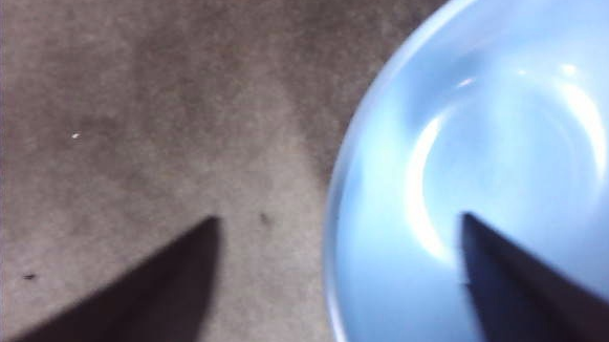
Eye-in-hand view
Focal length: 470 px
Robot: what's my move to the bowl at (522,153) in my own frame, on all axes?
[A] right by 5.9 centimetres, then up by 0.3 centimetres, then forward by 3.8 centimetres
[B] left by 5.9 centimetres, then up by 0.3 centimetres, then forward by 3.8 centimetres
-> A
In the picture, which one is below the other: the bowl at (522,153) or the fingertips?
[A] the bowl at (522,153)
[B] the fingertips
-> B
